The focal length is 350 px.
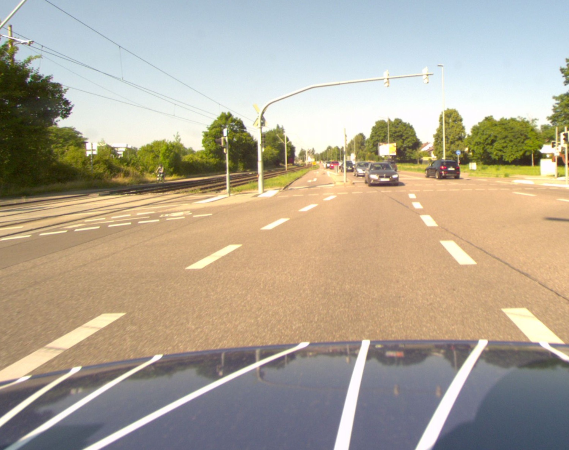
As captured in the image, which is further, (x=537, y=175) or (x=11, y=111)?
(x=537, y=175)

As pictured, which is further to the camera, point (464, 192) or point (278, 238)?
point (464, 192)

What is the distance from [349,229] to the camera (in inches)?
327

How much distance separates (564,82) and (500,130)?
16.5m

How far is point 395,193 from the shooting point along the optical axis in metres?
15.9

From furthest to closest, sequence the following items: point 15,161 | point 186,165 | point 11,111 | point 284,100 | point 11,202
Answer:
point 186,165, point 15,161, point 11,111, point 11,202, point 284,100

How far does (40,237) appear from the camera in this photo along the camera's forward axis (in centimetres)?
1107

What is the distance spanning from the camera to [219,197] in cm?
1944

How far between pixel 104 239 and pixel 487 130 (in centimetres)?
6986

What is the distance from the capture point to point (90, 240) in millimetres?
9762

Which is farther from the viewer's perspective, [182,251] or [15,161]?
[15,161]

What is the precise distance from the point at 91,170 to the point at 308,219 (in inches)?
1176

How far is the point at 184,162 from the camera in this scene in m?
50.0

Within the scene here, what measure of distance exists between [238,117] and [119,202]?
53.8m

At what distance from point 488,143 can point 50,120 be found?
6706cm

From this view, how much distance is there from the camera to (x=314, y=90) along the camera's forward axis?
17.8 m

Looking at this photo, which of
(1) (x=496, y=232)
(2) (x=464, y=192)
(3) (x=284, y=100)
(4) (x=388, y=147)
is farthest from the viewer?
(4) (x=388, y=147)

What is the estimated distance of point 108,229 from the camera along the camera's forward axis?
11130 millimetres

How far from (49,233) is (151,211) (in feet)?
12.6

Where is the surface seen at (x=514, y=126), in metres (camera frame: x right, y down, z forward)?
(44.62, -18.50, 57.39)

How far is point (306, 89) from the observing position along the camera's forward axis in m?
17.8

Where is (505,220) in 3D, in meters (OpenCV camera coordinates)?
(5.75, -0.04, 8.10)

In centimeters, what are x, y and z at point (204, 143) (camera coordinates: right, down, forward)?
(-1320, -1450, 6393)
